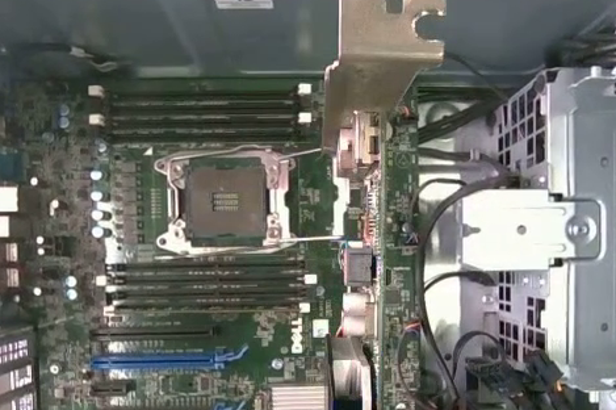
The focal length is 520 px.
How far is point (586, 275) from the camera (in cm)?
31.2
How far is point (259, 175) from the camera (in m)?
0.378
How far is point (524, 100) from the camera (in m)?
0.345
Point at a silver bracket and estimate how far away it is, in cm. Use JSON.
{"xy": [519, 229], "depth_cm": 30.9}
